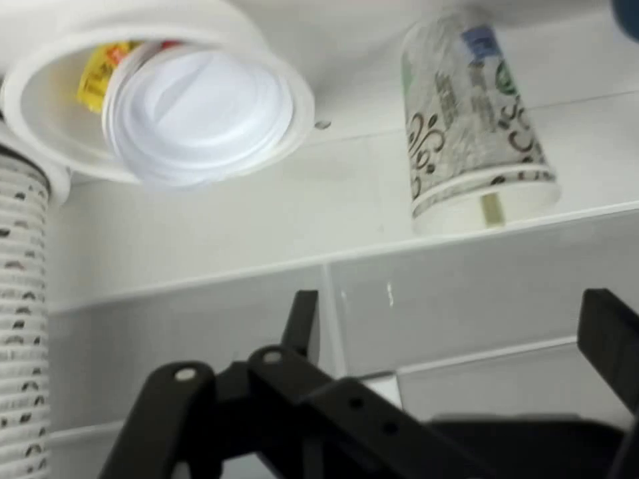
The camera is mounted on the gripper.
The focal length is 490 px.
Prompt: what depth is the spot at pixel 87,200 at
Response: 44.9 centimeters

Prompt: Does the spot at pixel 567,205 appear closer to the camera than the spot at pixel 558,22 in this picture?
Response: No

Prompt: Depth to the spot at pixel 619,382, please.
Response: 13.0 centimeters

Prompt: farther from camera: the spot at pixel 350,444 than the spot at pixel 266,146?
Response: No

